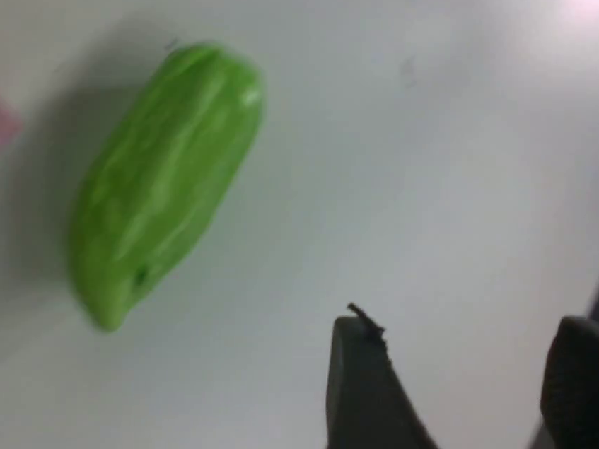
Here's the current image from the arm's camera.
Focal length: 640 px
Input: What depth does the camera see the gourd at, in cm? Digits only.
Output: 22.0
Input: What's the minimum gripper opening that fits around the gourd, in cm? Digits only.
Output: 4.7
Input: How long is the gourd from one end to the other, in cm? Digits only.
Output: 11.1
